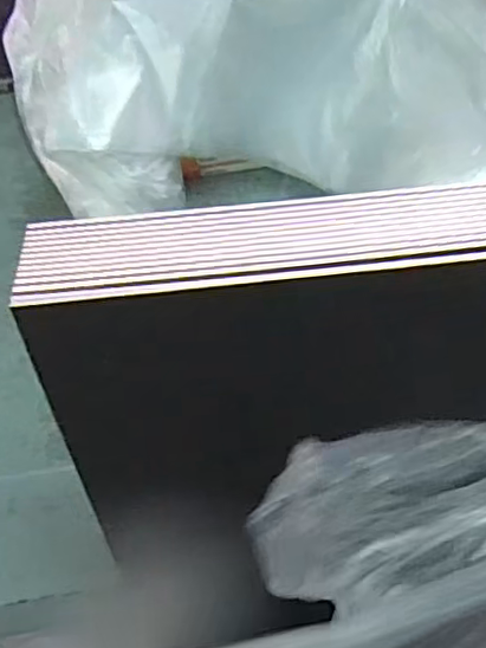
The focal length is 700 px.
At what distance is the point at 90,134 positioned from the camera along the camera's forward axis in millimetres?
398

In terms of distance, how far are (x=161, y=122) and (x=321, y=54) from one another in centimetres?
9.4

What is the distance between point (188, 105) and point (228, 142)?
0.098 ft

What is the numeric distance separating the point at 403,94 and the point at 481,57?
4.9cm

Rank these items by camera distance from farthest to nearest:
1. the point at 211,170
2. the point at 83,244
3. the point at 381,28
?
the point at 211,170 → the point at 381,28 → the point at 83,244

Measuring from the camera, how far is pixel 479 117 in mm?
416

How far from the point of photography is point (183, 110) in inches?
16.00

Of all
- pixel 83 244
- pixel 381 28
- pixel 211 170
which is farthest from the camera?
pixel 211 170

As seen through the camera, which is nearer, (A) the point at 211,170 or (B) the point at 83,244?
(B) the point at 83,244

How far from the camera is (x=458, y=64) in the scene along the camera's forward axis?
40.0cm

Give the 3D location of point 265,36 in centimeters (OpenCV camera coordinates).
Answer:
(1.4, -15.0, 38.9)

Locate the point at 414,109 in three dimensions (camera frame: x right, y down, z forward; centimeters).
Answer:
(9.9, -12.2, 40.8)

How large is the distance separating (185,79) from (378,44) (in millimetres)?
106

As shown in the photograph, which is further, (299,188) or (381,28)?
(299,188)

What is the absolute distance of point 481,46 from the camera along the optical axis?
0.405m

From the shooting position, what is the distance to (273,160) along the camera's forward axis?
0.427 metres

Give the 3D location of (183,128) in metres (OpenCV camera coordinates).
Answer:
(-0.031, -0.107, 0.410)

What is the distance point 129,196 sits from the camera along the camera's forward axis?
0.419 metres

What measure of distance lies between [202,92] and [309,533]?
0.262 metres

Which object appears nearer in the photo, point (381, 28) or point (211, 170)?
point (381, 28)

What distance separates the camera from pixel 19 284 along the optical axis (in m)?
0.200

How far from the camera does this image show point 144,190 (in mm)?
420

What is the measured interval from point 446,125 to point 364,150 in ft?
0.162
